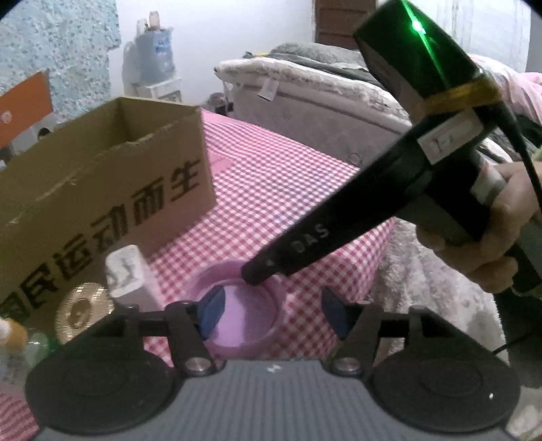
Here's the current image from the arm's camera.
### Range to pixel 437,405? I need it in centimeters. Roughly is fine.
Roughly 4 cm.

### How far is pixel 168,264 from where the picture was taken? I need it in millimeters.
Pixel 168,264 sits about 219 mm away.

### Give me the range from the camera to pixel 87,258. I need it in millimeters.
168 mm, roughly.

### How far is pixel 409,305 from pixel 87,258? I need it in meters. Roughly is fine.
Just about 0.30 m.

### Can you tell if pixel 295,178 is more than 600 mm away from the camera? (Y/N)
N

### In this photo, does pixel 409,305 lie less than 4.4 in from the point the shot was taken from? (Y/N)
N

